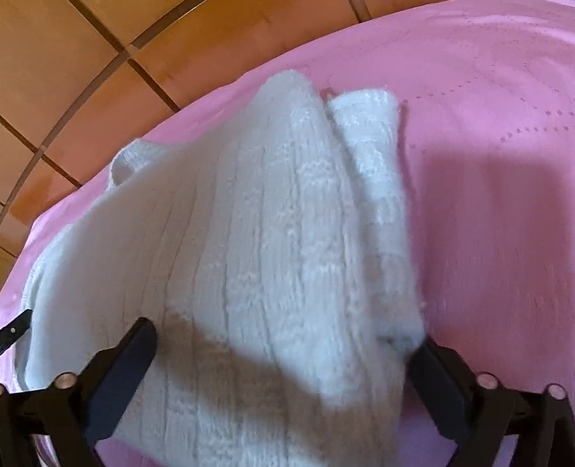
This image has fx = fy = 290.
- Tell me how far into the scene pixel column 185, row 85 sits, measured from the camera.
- The depth is 47.2 centimetres.
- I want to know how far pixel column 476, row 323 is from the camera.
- Its depth is about 9.5 centimetres.
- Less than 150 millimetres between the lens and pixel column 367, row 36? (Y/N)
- N
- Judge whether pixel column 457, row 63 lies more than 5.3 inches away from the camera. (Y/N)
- Y
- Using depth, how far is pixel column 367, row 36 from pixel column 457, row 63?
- Straight line: 17.6 centimetres.
